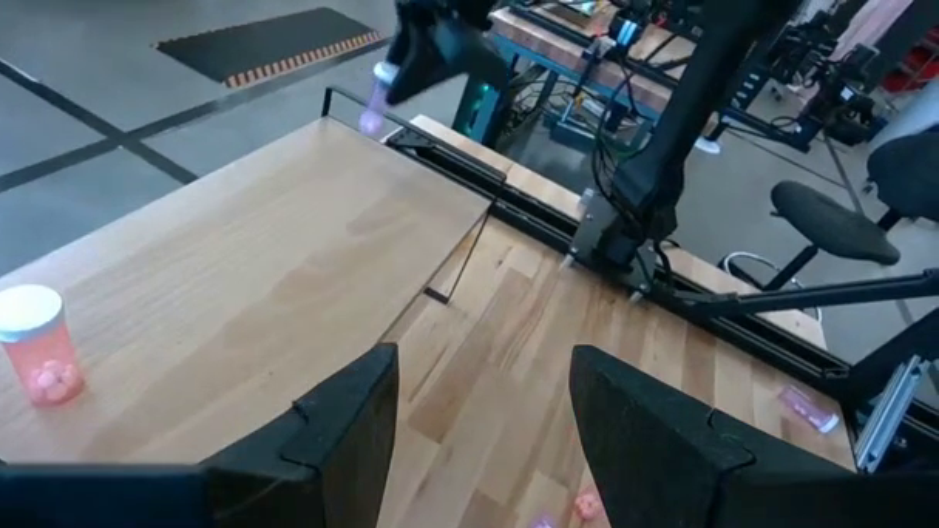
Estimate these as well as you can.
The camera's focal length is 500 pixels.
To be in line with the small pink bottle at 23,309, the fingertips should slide 19.5 centimetres to the left.
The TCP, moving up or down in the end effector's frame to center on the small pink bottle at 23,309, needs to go 2.9 centimetres down.
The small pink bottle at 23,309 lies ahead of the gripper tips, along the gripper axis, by 10.0 centimetres.
